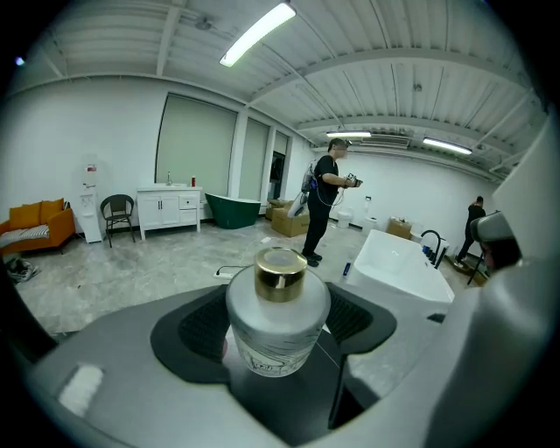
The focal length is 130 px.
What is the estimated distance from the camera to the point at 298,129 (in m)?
3.51

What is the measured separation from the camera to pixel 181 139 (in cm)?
195.6

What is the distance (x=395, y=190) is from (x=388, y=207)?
619 mm

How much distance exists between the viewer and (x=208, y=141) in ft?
7.75

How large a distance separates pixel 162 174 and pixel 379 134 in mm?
4998

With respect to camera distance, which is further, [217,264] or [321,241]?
[321,241]

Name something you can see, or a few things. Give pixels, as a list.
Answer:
- frosted bottle (278,326)
- gold cap (280,271)

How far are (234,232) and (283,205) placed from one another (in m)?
1.49

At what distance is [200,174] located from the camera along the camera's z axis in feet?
8.13

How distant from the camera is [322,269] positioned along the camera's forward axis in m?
1.68

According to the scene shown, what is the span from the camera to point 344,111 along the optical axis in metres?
2.36

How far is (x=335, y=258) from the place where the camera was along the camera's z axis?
205.1 centimetres

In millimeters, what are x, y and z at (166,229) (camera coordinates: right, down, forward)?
(-2062, 153, 1993)

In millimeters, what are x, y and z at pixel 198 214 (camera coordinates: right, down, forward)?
(-1420, -115, 2107)

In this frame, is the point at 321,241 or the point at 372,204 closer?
the point at 321,241

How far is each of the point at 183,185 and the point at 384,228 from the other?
18.421 feet

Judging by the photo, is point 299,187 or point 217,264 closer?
point 217,264

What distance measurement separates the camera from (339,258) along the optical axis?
2.05m
